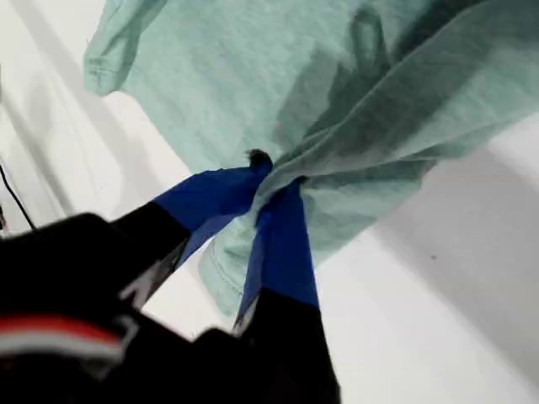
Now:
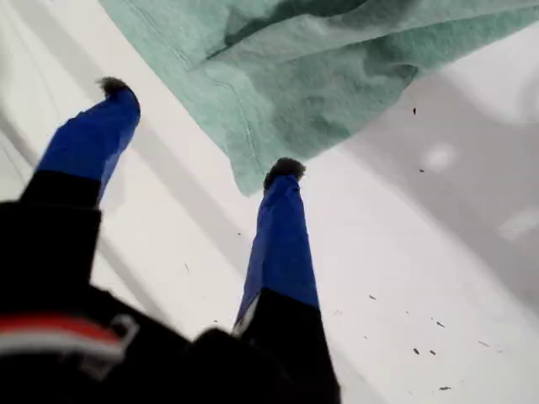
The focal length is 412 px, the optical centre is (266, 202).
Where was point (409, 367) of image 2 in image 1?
out of view
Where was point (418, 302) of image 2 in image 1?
out of view
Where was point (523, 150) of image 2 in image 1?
out of view
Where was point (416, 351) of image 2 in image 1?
out of view
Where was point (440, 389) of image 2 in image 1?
out of view
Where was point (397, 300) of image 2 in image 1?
out of view
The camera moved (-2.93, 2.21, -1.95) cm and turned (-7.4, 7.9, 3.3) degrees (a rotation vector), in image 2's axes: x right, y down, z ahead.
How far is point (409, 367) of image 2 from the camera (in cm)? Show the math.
Same point in image 1: out of view, so can't triangulate
Depth ≈ 22.9 cm
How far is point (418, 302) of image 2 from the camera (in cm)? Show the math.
Same point in image 1: out of view, so can't triangulate
Depth ≈ 20.4 cm
